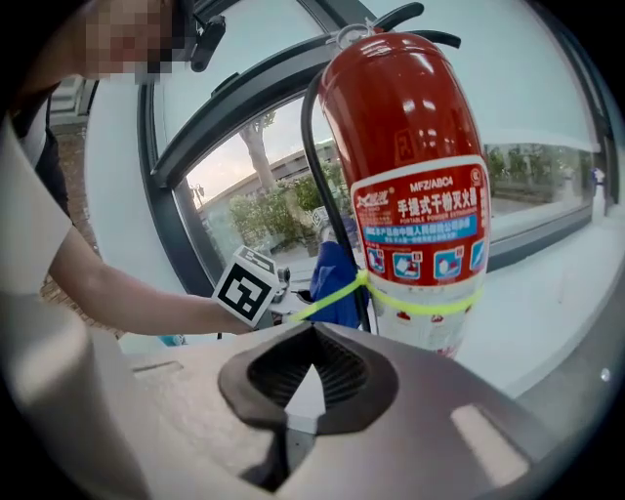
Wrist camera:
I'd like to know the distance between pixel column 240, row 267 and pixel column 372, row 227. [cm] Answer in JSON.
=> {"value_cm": 13.9}
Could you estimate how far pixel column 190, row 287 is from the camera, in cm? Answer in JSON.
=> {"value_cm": 55.5}
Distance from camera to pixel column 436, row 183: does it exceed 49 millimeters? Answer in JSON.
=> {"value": true}
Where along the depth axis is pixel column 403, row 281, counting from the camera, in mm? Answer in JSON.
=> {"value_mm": 100}
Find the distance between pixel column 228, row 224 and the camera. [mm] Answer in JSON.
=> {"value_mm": 617}
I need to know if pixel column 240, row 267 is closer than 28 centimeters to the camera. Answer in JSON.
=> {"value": true}
